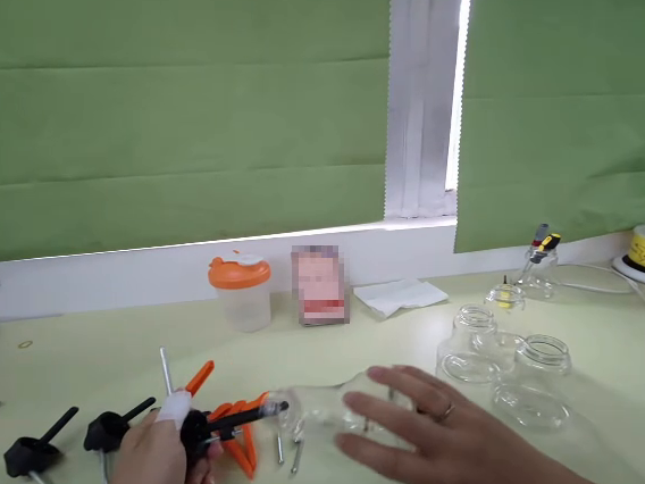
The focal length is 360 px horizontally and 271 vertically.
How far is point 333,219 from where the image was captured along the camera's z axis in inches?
24.97

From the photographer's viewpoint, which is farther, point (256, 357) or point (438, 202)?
point (438, 202)

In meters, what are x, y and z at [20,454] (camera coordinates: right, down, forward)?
(-0.287, 0.267, 0.358)

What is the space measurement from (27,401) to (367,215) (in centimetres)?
58.6

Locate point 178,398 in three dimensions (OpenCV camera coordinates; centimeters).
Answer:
(-12.7, 18.2, 32.8)

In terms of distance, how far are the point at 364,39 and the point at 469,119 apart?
0.242m

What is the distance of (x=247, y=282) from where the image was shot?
54.3 cm

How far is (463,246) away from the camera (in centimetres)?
70.7

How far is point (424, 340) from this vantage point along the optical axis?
1.791 ft

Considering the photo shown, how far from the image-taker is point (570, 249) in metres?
0.774

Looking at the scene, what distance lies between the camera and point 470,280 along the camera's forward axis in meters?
0.716

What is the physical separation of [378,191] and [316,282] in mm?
229

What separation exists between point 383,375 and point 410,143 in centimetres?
55.4

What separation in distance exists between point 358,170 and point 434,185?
0.211 meters

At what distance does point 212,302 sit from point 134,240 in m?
0.188

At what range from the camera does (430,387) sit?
0.254 metres

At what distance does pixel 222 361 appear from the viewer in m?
0.534

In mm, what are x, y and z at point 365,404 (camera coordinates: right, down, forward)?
(28, 140, 243)

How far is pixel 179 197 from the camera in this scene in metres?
0.568
